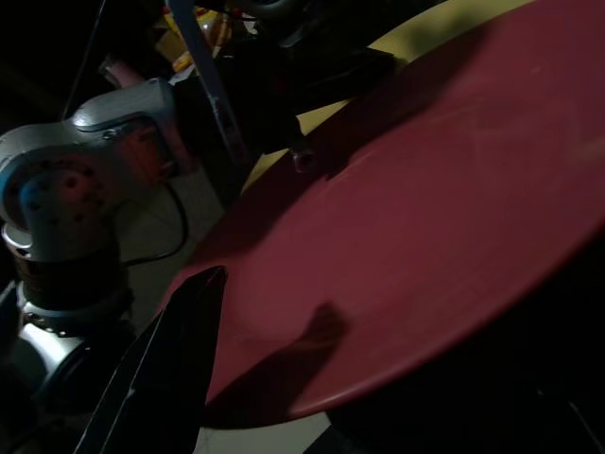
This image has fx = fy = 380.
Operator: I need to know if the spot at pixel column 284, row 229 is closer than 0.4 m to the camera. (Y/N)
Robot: Y
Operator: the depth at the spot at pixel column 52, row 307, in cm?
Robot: About 24.0 cm from the camera.
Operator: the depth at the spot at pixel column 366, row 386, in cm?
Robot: Roughly 6.4 cm from the viewpoint.
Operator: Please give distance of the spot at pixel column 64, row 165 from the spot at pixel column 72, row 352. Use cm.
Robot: Around 12.4 cm.
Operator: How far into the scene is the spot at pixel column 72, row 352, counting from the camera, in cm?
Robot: It's 24.3 cm away.
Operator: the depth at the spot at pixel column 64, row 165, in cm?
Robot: Somewhere near 19.9 cm.
